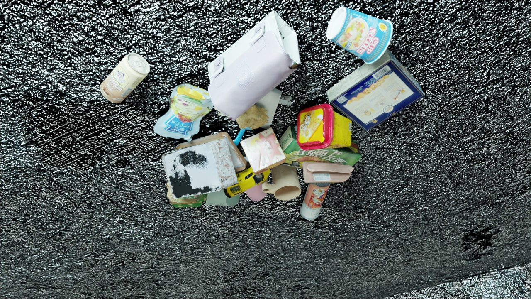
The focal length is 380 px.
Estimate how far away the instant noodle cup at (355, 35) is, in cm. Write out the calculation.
Opposite edges: (328, 26), (388, 44)
Physical size ≈ 13.4 cm
Size in pixels = √((388 - 328)² + (44 - 26)²) = 63 px
Depth = focal length · physical size / size in pixels = 380 · 13.4 / 63 = 80.8 cm
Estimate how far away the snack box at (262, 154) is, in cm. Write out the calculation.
Opposite edges: (256, 134), (271, 168)
Physical size ≈ 10.2 cm
Size in pixels = √((271 - 256)² + (168 - 134)²) = 37 px
Depth = focal length · physical size / size in pixels = 380 · 10.2 / 37 = 104.8 cm
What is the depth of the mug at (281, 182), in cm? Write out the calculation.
Opposite edges: (261, 186), (300, 186)
Physical size ≈ 12.0 cm
Size in pixels = 300 - 261 = 39 px
Depth = focal length · physical size / size in pixels = 380 · 12.0 / 39 = 116.9 cm
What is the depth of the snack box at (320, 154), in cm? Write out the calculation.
Opposite edges: (278, 140), (358, 160)
Physical size ≈ 24.3 cm
Size in pixels = √((358 - 278)² + (160 - 140)²) = 82 px
Depth = focal length · physical size / size in pixels = 380 · 24.3 / 82 = 112.6 cm
